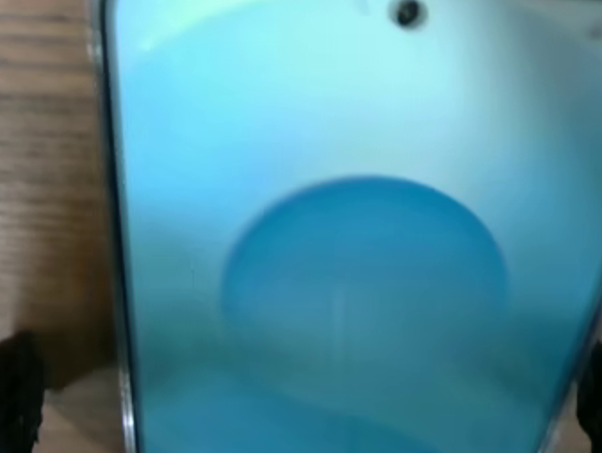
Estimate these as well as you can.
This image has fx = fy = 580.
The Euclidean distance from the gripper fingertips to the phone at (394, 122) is 4.7 cm.
